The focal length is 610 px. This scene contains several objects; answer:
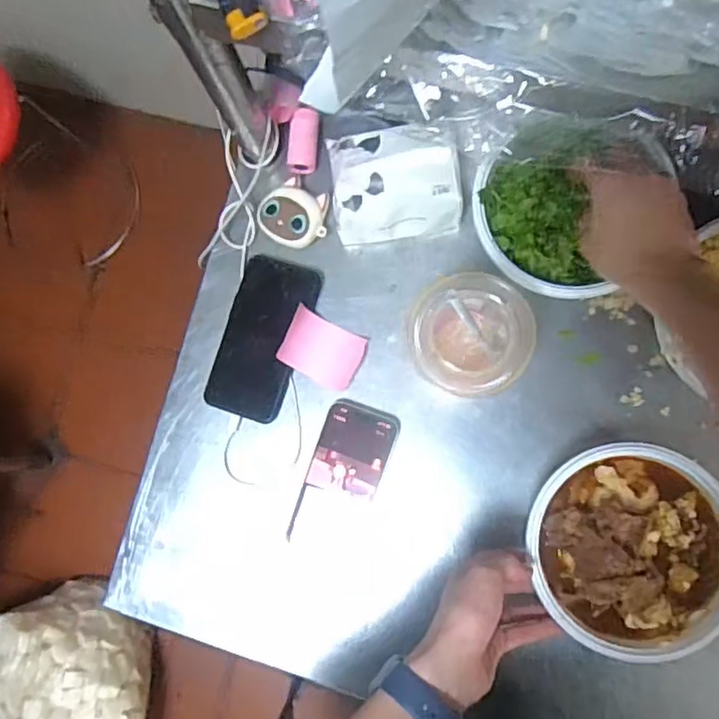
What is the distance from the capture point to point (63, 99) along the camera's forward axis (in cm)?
142.5

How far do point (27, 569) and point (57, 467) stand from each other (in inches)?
9.99

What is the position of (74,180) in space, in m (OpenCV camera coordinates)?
(-0.713, -0.447, 1.535)

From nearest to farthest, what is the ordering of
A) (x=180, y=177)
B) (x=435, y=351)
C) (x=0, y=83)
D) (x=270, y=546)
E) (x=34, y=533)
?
(x=435, y=351)
(x=270, y=546)
(x=0, y=83)
(x=34, y=533)
(x=180, y=177)

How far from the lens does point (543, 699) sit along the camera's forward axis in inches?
22.35

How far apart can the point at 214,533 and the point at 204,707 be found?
3.184ft

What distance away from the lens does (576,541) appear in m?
0.506

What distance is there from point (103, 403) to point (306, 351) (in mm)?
1185

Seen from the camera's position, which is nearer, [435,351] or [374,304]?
[435,351]

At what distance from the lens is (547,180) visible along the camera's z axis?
1.792ft

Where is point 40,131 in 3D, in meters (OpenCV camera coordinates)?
(-0.766, -0.547, 1.474)

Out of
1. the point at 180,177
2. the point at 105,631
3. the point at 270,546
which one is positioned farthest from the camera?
the point at 180,177

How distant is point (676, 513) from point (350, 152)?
429 mm

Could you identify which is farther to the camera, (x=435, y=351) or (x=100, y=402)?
(x=100, y=402)

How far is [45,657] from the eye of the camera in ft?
3.796

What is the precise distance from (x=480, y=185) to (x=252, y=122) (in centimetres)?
21.7

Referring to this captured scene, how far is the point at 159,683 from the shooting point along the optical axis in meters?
1.339

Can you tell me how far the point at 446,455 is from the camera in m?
0.600

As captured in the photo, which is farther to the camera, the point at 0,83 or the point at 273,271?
the point at 0,83

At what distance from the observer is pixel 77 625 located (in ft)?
4.018

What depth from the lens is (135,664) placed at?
4.071 feet

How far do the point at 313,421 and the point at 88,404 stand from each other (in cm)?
116.2

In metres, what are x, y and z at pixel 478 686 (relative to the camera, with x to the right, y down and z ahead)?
(0.082, 0.227, 0.426)
